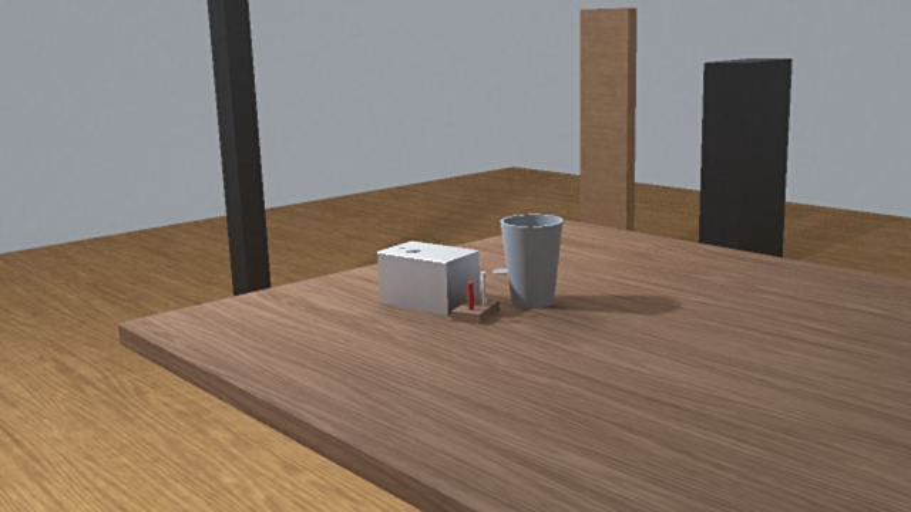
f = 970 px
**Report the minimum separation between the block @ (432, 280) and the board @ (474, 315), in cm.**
0.7 cm

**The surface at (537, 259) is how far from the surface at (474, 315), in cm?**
10.9 cm

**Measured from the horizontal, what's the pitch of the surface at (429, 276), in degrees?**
90 degrees

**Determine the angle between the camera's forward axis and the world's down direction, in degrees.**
76 degrees

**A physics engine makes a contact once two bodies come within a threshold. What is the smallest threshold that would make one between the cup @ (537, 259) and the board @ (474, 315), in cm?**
2.6 cm

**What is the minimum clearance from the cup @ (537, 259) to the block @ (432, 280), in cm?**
3.3 cm

